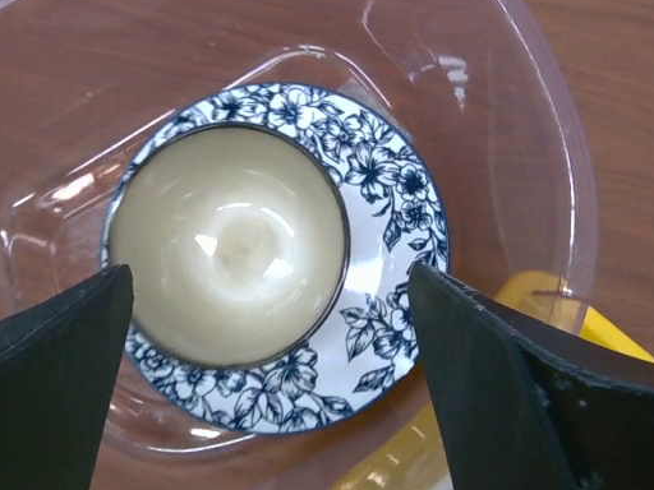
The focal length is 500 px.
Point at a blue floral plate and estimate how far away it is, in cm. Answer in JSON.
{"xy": [360, 350], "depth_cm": 29.8}
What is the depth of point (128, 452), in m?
0.38
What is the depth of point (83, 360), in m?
0.11
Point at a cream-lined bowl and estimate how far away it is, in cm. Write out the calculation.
Location: (270, 222)
Opposite edges: (213, 422), (330, 91)
Size in pixels = sqrt((330 - 213)^2 + (422 - 91)^2) = 351 px
Actual size: about 21.3 cm
Distance = focal length * actual size / size in pixels = 500 * 21.3 / 351 = 30.3 cm
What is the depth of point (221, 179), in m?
0.29
